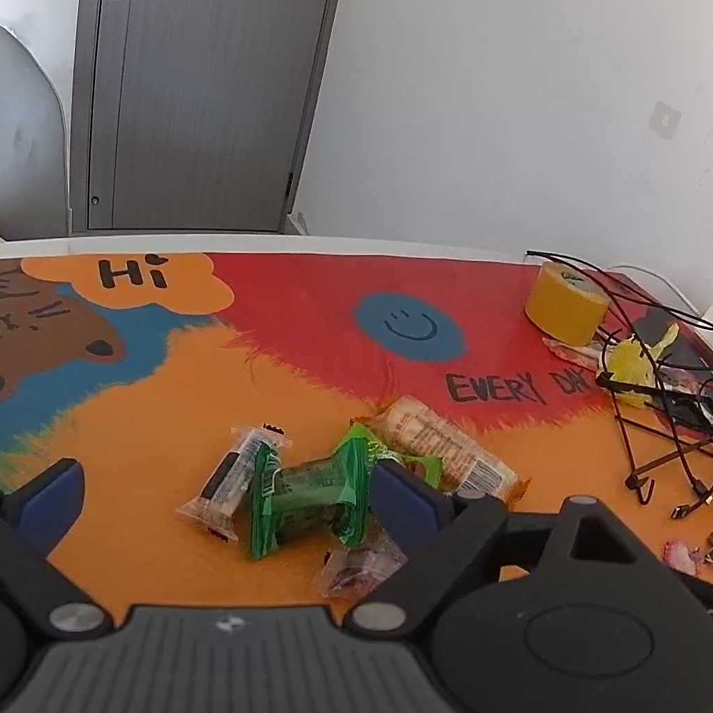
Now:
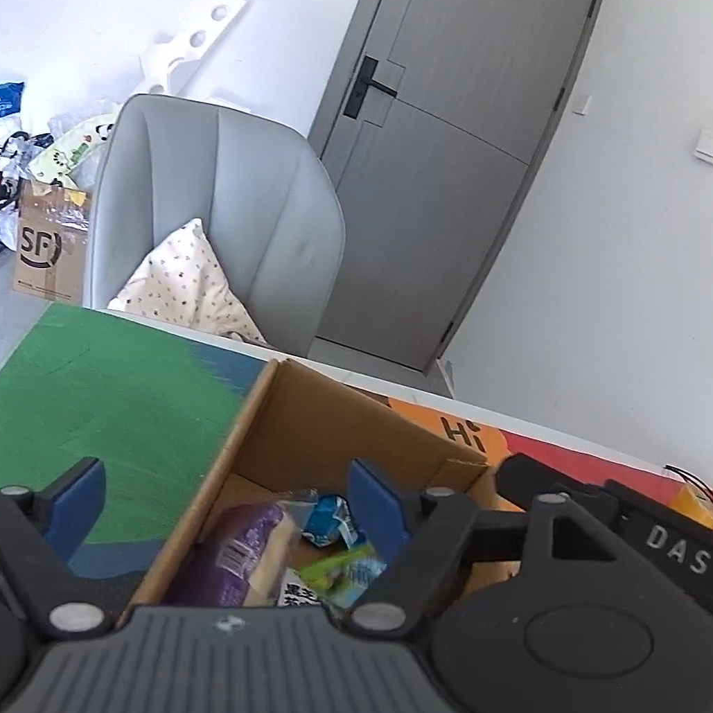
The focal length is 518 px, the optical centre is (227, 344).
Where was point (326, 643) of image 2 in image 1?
on the gripper
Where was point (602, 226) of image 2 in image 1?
[413, 25]
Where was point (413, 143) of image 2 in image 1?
[190, 3]
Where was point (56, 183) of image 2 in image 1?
out of view
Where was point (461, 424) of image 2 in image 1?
[136, 262]
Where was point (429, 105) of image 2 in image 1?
out of view
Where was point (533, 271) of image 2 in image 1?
[356, 94]
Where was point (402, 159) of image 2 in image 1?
[184, 23]
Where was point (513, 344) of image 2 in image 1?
[354, 174]
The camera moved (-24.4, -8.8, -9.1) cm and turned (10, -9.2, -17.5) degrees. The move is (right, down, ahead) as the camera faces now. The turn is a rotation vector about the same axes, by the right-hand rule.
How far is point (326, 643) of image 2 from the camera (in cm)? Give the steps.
In image 1: it moves with the camera, so can't triangulate
Depth by eye ≈ 5.4 cm
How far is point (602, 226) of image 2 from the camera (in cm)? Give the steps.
In image 1: (413, 25)
Lens distortion: too large to triangulate
Depth by eye ≈ 123.2 cm
